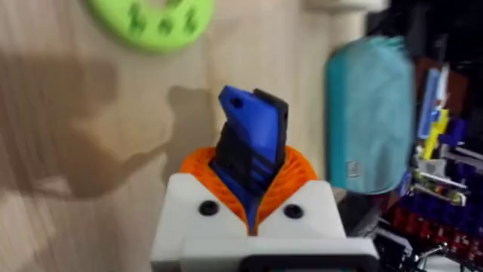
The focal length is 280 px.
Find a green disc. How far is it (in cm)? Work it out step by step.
Pixel: (160, 29)
Opposite edges: (107, 25), (206, 25)
Size in the image = 206 - 107 = 99 px
Actual size ≈ 6.5 cm
Depth = focal length * actual size / size in the image = 280 * 6.5 / 99 = 18.4 cm
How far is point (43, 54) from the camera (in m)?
0.150
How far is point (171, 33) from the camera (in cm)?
17.9
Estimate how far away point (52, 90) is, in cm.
15.6
